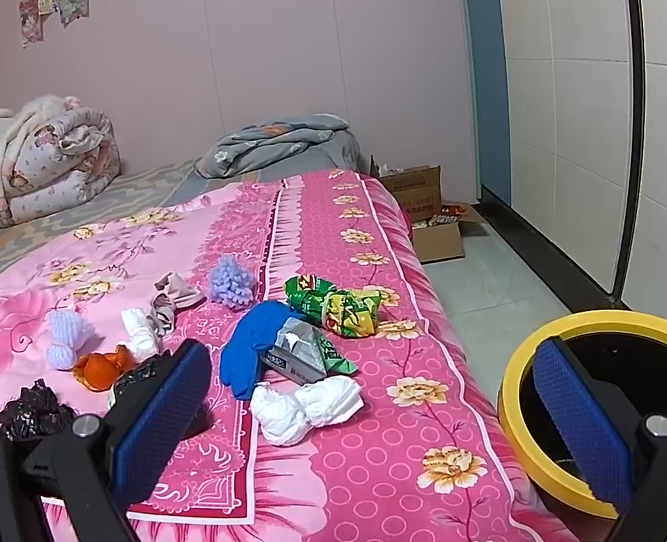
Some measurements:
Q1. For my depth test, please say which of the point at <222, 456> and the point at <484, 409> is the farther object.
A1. the point at <484, 409>

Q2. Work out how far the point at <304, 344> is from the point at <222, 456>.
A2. 116 mm

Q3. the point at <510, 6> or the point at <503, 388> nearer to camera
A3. the point at <503, 388>

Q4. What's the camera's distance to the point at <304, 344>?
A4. 329 mm

